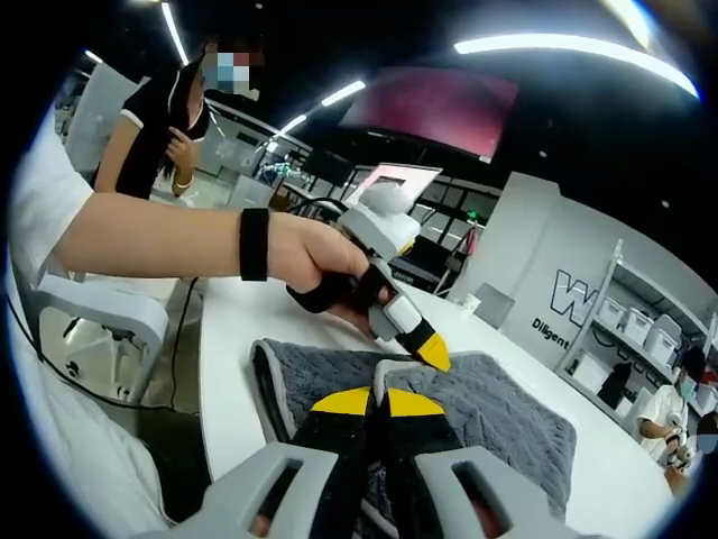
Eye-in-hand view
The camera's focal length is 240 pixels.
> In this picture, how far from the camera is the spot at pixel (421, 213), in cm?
About 439.6 cm
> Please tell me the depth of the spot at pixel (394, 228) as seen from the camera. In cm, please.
About 22.0 cm
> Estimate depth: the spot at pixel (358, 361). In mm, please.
About 197 mm
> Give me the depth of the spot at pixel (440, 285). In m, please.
About 2.781 m
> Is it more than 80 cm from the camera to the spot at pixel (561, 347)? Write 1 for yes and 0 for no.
1
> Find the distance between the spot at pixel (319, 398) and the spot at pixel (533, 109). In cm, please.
About 275.1 cm
